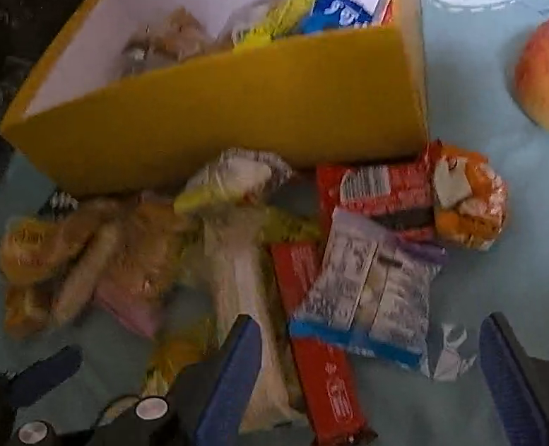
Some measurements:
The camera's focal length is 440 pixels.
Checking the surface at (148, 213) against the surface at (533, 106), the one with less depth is the surface at (533, 106).
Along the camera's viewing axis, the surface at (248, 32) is 0.36 m out.
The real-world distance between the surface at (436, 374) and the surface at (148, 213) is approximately 0.23 m.
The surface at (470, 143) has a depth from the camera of 0.26 m.
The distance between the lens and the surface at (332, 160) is 0.27 m.
